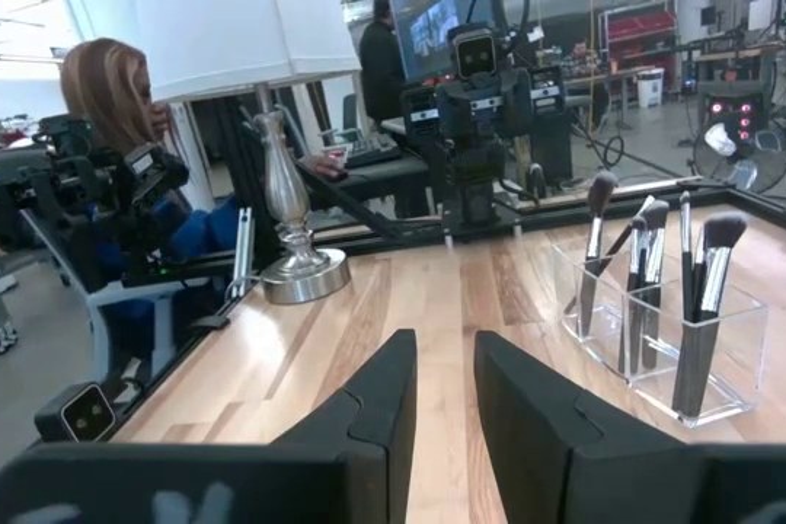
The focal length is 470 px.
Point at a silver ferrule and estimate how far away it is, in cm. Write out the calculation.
Location: (721, 253)
Opposite edges: (711, 310), (719, 248)
Apparent size = √((719 − 711)² + (310 − 248)²) = 63 px
True size ≈ 4.3 cm
Depth = focal length × true size ÷ apparent size = 470 × 4.3 ÷ 63 = 32.1 cm
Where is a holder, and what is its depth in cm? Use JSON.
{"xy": [700, 384], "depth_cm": 30.9}
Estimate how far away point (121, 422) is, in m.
0.433
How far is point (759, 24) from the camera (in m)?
3.630
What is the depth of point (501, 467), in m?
0.085
